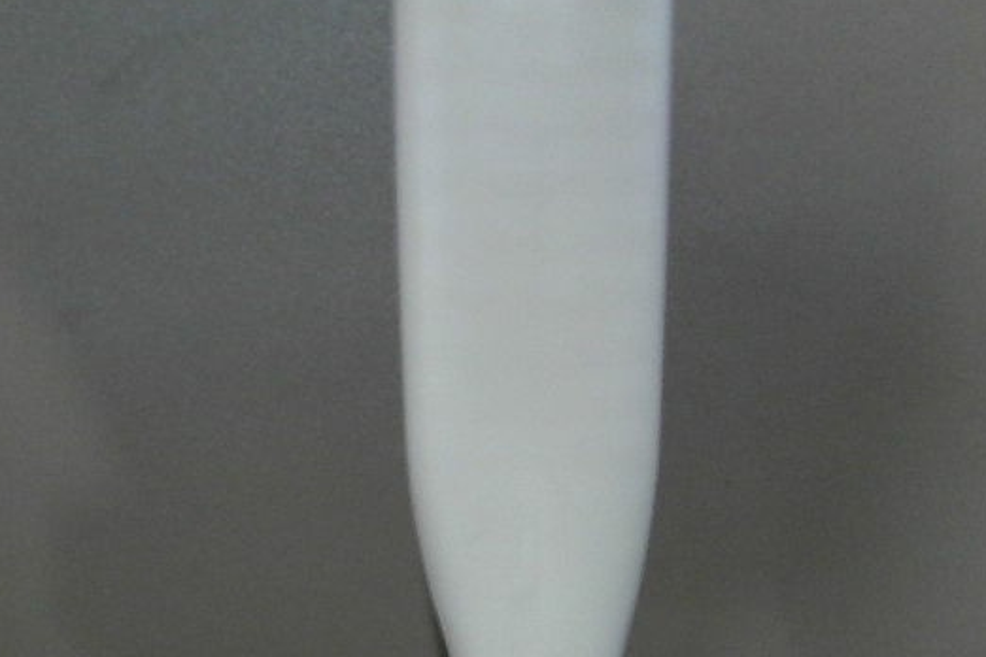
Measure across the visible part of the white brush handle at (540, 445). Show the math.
Real size ≈ 3.7 cm
Opposite edges: (408, 445), (656, 445)
Size in pixels = 656 - 408 = 248 px
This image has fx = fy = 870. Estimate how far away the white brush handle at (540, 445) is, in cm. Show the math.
Depth = focal length × real size / size in pixels = 870 × 3.7 / 248 = 13.0 cm
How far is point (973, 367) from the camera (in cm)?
18.9
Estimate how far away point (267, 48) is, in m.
0.178
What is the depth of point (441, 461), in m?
0.125
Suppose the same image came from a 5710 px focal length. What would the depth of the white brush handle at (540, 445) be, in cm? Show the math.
Depth = focal length × real size / size in pixels = 5710 × 3.7 / 248 = 85.2 cm
